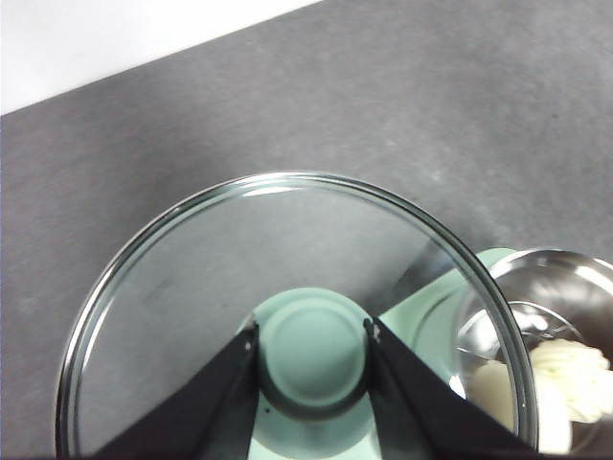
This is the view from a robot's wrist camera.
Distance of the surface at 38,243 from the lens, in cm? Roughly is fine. 40
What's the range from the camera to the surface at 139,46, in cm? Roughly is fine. 47
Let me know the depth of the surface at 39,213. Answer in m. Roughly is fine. 0.41
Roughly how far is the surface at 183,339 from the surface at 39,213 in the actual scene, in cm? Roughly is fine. 18
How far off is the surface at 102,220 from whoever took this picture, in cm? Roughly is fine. 41
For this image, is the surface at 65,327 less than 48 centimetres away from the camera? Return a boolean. true
